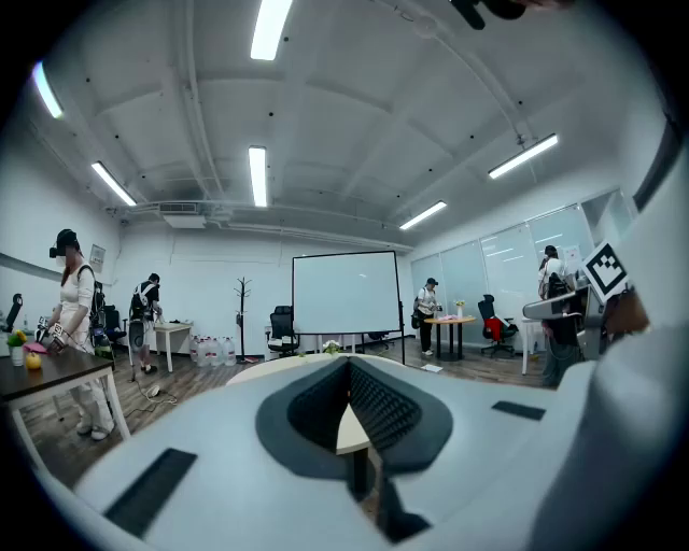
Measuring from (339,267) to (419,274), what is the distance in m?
3.502

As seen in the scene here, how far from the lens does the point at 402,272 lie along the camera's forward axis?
4.916 meters

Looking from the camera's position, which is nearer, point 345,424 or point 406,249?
point 345,424

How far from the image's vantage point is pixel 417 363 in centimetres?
259.5

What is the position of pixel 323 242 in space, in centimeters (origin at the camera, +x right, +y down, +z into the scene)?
(-56.0, -92.8, 414.1)

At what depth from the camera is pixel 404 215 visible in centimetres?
435.7

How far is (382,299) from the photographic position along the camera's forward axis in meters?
1.715

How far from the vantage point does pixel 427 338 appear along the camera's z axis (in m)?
3.109

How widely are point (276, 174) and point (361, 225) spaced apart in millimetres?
2680

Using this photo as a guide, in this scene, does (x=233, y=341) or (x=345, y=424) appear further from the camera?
(x=233, y=341)

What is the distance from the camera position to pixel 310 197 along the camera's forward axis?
11.949 feet

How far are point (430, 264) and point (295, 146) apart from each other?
164.03 inches

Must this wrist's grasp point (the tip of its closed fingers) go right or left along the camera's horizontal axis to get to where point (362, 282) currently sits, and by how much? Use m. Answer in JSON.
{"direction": "right", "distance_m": 0.181}

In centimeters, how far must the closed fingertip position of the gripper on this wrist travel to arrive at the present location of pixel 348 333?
166.9

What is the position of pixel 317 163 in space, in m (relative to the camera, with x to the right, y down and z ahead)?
(-0.528, -2.185, 2.667)

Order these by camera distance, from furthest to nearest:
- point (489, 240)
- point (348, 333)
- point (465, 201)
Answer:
point (465, 201) → point (489, 240) → point (348, 333)

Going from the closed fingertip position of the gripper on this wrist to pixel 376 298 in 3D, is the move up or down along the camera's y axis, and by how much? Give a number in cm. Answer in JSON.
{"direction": "down", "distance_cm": 16.8}

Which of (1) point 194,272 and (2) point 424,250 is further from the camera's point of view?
(2) point 424,250

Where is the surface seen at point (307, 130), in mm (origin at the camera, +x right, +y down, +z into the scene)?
(-587, -2309, 1979)

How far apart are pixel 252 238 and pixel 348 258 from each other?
2.854 metres

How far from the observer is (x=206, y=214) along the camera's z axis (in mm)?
2628

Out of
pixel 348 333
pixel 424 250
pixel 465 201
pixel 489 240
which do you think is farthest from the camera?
pixel 424 250

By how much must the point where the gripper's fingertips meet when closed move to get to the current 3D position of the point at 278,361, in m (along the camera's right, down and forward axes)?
(-0.493, 0.551, 0.946)

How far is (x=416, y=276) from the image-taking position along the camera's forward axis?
15.094ft

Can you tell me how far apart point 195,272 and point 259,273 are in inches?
58.60

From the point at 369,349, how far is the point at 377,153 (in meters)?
4.126

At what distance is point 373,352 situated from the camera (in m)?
3.482
